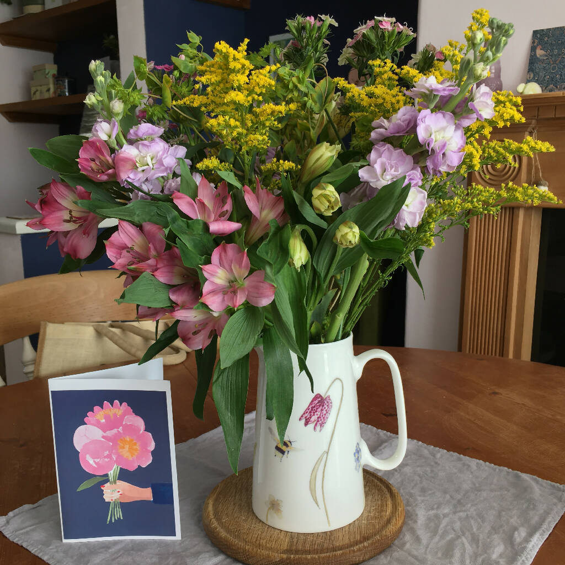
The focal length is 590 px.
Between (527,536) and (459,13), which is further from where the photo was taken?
(459,13)

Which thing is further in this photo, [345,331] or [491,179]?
[491,179]

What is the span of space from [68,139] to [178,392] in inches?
21.3

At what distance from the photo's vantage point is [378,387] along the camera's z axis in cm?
100

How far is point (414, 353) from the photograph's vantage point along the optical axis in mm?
1170

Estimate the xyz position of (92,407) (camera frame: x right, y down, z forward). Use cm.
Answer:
(-19, 12, 59)

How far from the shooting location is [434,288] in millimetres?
2520

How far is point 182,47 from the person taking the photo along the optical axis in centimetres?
57

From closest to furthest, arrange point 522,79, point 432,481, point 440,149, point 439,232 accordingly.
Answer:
1. point 440,149
2. point 439,232
3. point 432,481
4. point 522,79

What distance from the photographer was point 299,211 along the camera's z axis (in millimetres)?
478

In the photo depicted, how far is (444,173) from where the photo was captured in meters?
0.54

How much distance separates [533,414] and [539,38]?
1.67 meters

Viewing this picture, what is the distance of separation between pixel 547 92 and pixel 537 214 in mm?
464

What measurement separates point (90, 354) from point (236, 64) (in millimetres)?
853

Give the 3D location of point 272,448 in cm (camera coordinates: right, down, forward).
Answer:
(-1, 16, 58)

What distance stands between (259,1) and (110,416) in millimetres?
3346

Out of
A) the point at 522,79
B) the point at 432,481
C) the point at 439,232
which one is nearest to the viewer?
the point at 439,232

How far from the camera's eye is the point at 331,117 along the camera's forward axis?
1.91 ft

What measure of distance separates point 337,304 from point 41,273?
7.83 ft

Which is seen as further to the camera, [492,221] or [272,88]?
[492,221]

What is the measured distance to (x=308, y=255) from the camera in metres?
0.46

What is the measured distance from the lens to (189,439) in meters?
0.84

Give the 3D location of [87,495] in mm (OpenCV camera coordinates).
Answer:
(-199, 217, 603)
